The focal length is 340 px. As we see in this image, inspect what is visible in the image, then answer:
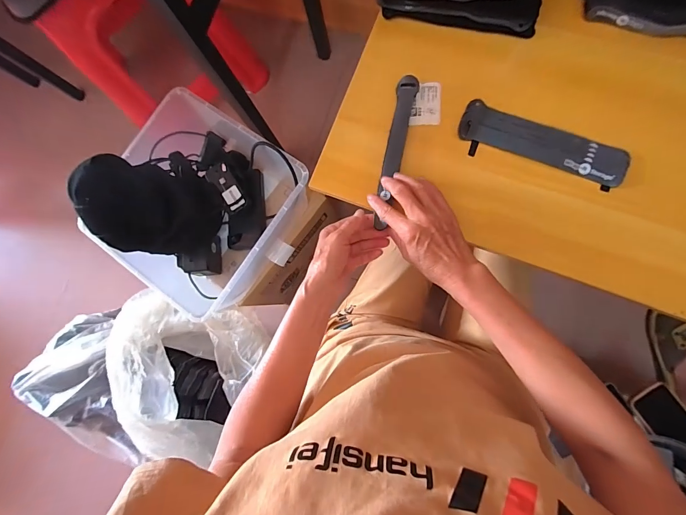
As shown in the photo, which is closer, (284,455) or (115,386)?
(284,455)

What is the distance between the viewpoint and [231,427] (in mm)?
353

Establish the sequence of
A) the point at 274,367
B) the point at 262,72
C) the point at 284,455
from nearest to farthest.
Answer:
the point at 284,455
the point at 274,367
the point at 262,72

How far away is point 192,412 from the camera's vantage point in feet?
2.256

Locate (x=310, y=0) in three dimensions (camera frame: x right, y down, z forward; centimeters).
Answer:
(-7.7, -61.2, 81.1)

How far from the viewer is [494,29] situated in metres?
0.447

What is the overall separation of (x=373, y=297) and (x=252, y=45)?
850mm

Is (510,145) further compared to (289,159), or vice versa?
(289,159)

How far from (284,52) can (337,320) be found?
2.882 feet

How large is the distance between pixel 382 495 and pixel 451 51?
50.1cm

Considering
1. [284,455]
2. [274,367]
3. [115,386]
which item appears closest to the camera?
[284,455]

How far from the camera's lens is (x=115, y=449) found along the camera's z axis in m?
0.719

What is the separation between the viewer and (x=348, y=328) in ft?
1.659

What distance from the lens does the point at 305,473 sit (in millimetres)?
213

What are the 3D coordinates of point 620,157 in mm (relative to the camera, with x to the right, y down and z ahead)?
(333, -120, 409)

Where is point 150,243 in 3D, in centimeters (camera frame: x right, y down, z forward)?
(-33.3, -2.4, 59.0)

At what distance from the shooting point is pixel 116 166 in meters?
0.552

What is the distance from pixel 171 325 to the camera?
29.75 inches

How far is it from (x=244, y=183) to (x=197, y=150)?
0.137 m

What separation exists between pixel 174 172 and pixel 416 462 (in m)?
0.642

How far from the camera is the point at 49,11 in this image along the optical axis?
25.00 inches

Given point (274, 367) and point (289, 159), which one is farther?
point (289, 159)

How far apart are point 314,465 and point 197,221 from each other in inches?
19.97
